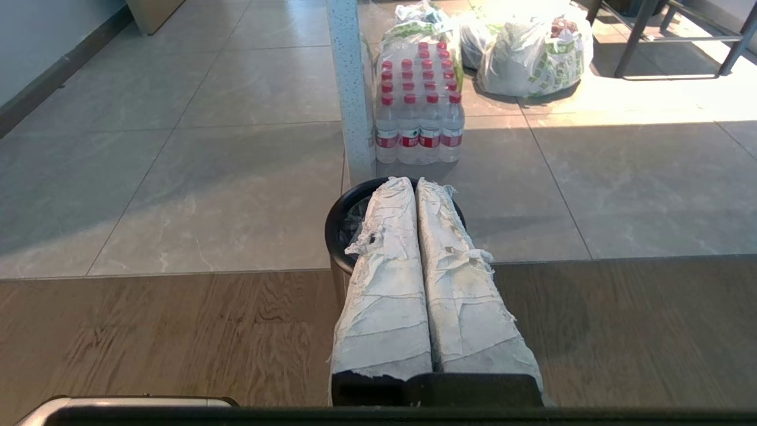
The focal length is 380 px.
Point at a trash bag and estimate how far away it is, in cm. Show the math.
Position in the image: (540, 51)
Opposite edges: (480, 64), (592, 43)
Size in pixels = √((592 − 480)² + (64 − 43)²) = 114 px
True size ≈ 38.8 cm
Distance from the camera = focal length × true size ÷ size in pixels = 380 × 38.8 ÷ 114 = 129.3 cm
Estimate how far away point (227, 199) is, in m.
1.086
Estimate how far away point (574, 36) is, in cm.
124.8
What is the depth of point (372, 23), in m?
1.902
